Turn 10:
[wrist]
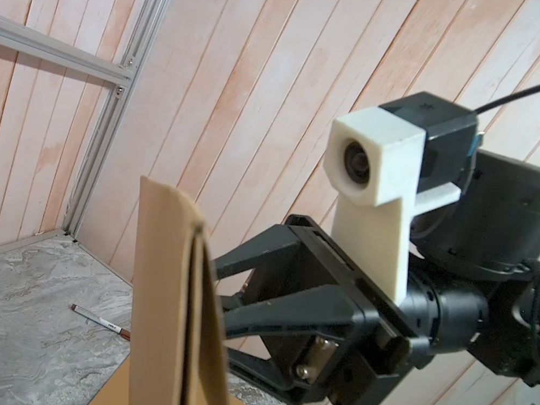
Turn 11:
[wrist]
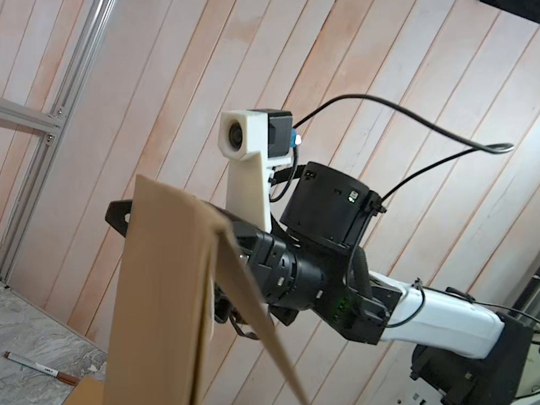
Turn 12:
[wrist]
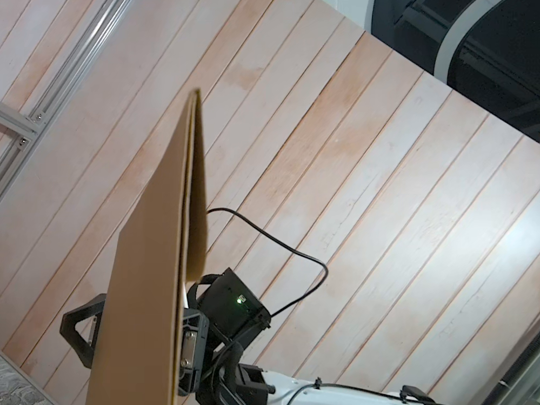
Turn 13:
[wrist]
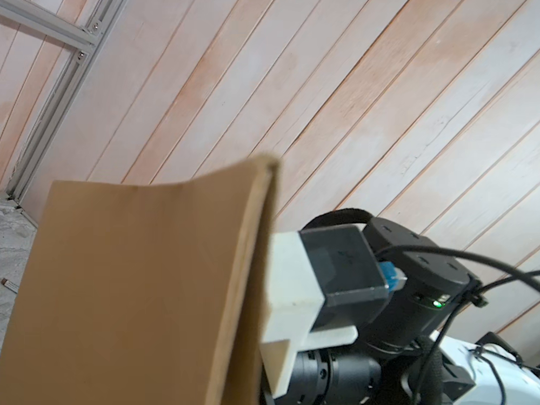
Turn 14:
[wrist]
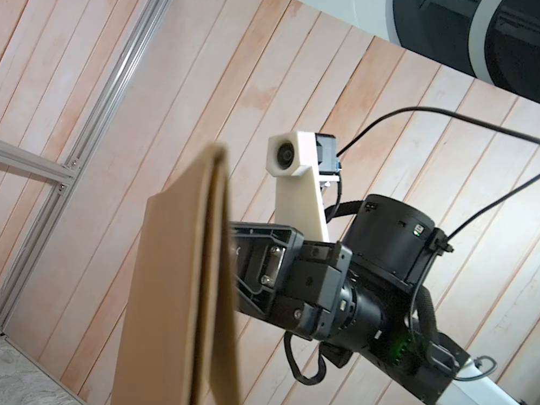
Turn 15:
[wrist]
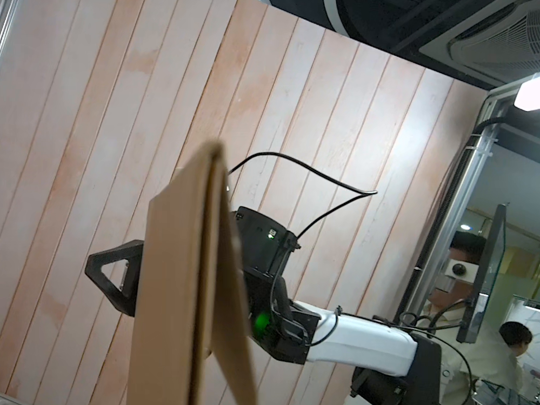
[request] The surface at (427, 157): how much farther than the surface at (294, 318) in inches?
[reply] 19.9
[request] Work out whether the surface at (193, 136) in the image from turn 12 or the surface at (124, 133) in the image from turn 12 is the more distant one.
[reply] surface at (124, 133) in the image from turn 12
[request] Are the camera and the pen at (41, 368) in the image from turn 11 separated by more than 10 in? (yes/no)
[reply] yes
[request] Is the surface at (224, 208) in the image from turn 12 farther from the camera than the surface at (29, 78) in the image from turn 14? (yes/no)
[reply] yes
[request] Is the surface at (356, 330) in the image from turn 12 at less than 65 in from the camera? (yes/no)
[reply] yes
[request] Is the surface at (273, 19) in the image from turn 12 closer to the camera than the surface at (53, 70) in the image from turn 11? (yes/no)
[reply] no
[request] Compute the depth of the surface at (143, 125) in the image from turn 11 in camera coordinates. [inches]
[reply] 31.4
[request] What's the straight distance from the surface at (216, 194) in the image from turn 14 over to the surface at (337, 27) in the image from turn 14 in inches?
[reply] 33.5
